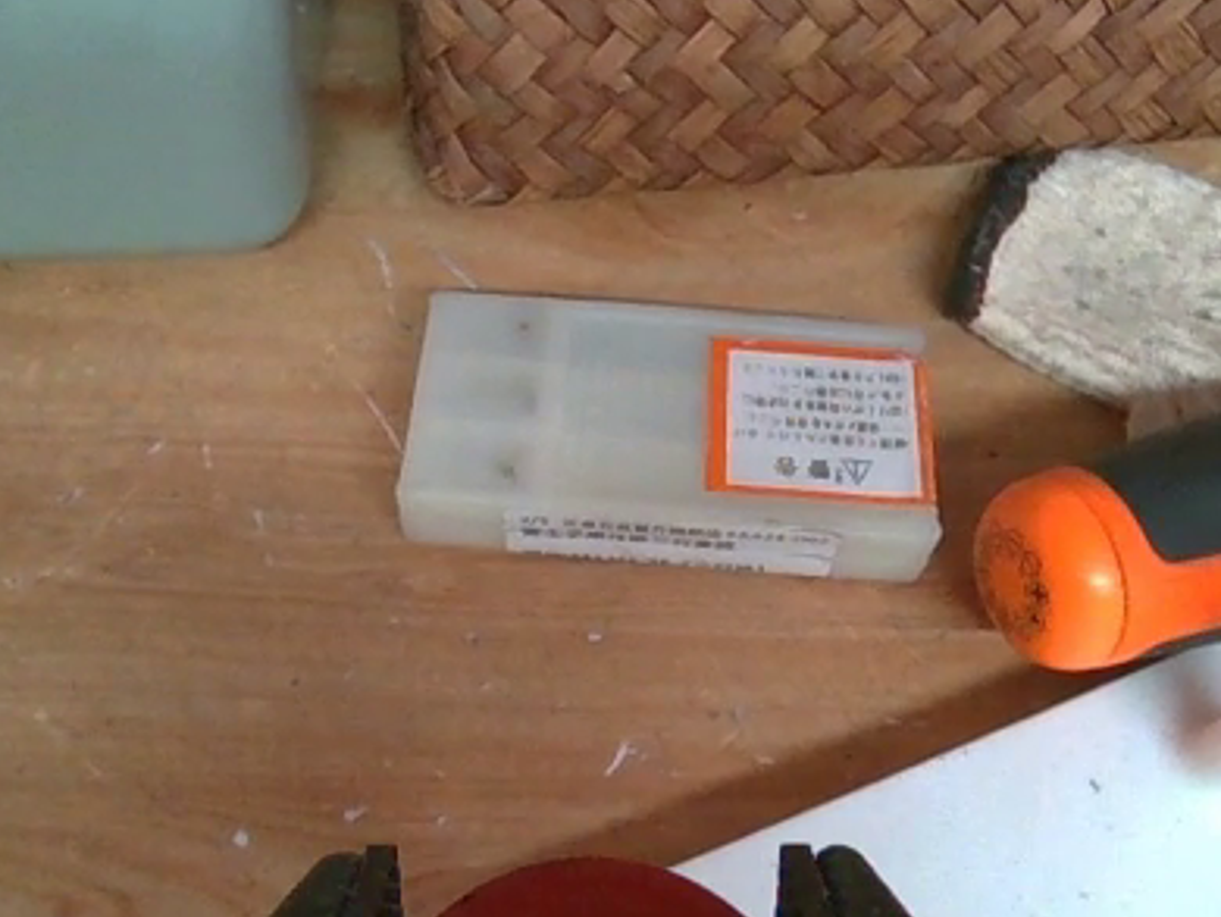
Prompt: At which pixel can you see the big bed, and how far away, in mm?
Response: no big bed in this image

